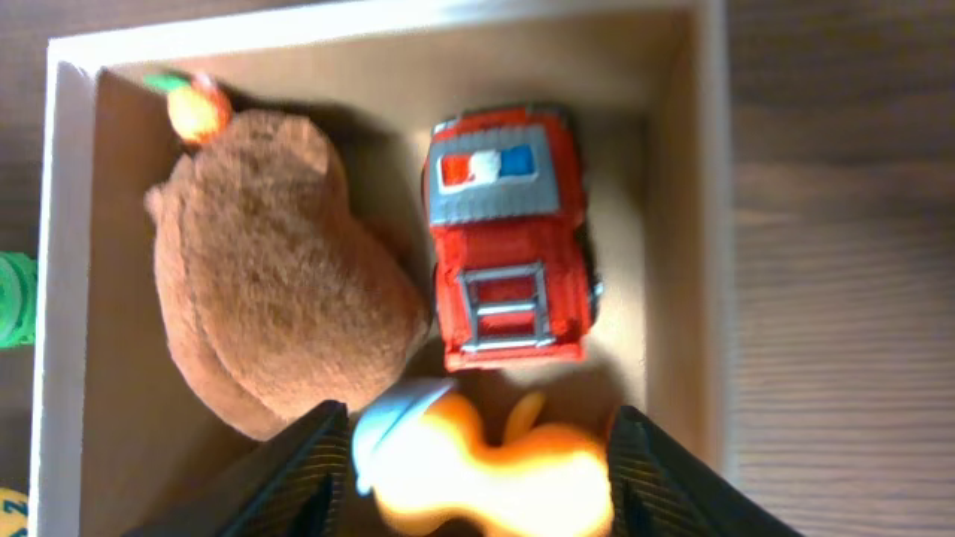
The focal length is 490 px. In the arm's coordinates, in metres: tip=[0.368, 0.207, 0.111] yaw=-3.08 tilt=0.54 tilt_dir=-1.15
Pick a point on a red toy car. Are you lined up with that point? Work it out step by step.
Red toy car: at (505, 200)
Where the gripper would land: (529, 365)
Gap right in the picture ≈ -0.002 m
Gap up in the picture ≈ 0.059 m
Picture right, in the arm's axes = (cos(yaw), sin(yaw)) = (cos(-3.08), sin(-3.08)) = (-0.998, -0.062)
Picture up, in the arm's axes = (-sin(yaw), cos(yaw)) = (0.062, -0.998)
Move = gap right × picture right + gap up × picture up = -0.002 × (-0.998, -0.062) + 0.059 × (0.062, -0.998) = (0.006, -0.059) m
New position = tip + move = (0.368, 0.207) + (0.006, -0.059) = (0.374, 0.148) m
Length of the move = √(0.006² + (-0.059)²) = 0.059 m
Lined up (within 0.02 m)? 0.059 ≥ 0.02, so no
